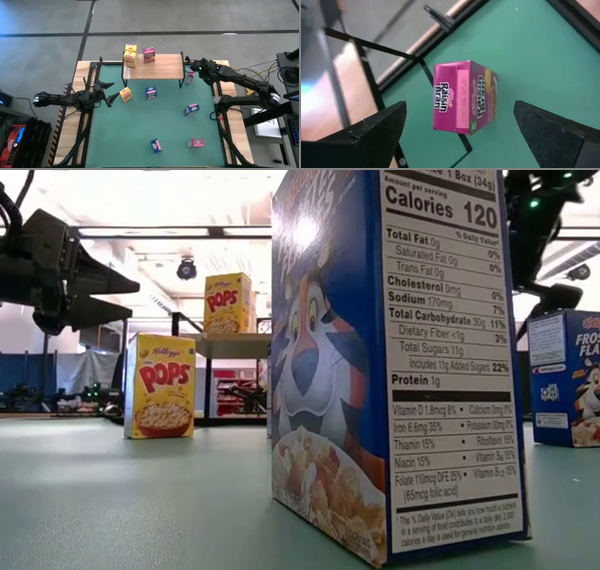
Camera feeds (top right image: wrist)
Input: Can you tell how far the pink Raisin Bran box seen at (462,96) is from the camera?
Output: 5.6 inches
